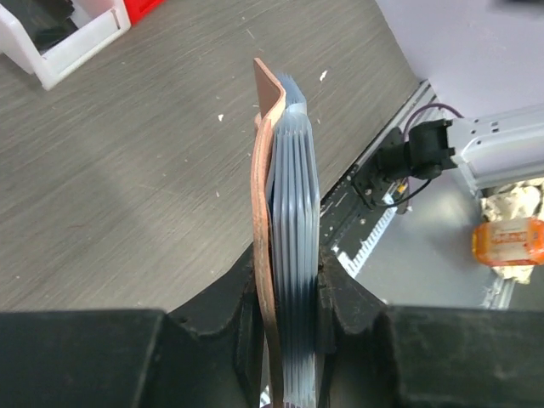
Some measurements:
(1) Let me know the depth of pixel [21, 190].
Solution: Looks like 14.1 inches.
(2) which of pixel [52, 225] and pixel [525, 269] does the camera see from farther away
Solution: Pixel [525, 269] is further.
(3) Identify the one closer to the camera: pixel [39, 127] or pixel [346, 58].
Solution: Pretty sure it's pixel [39, 127].
(4) What is the Euclidean distance between pixel [39, 127] and pixel [120, 148]?
Solution: Somewhere around 3.0 inches.
(5) Is pixel [120, 148] farther from the camera than pixel [356, 287], or is it the other way around?
Solution: I think pixel [120, 148].
(6) Kindly provide the distance between pixel [346, 58] and pixel [525, 269].
Solution: Straight line: 27.7 inches.
(7) what is distance between pixel [21, 190] and pixel [52, 225]
Solution: Best guess: 1.6 inches.
